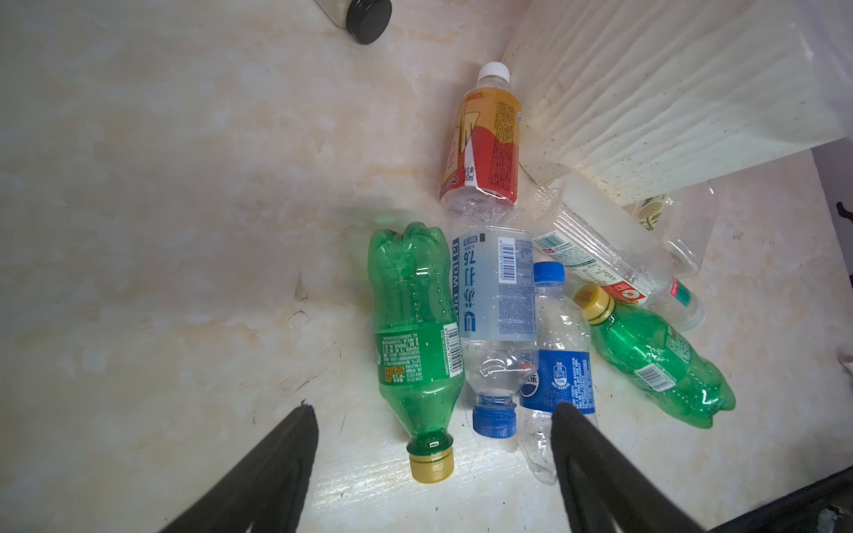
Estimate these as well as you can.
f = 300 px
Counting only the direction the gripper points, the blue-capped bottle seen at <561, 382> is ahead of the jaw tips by 9.3 cm.
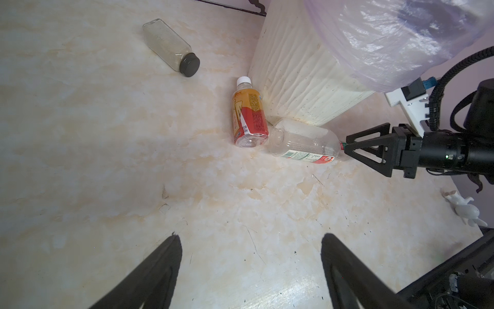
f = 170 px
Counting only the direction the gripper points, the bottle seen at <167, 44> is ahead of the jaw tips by 30.5 cm.
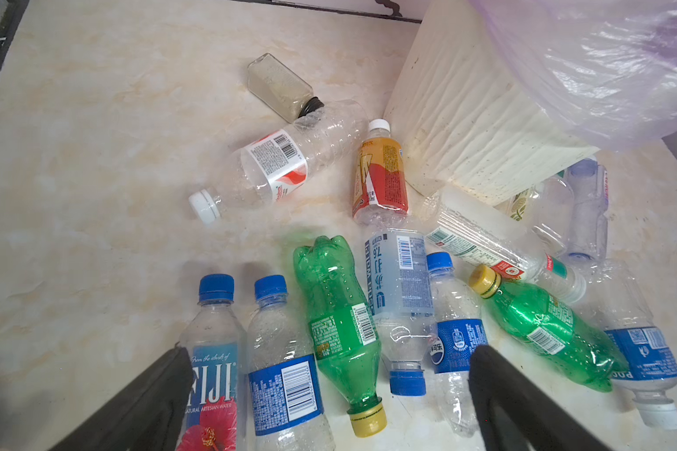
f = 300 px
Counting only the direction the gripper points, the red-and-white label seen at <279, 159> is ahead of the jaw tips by 23.0 cm.
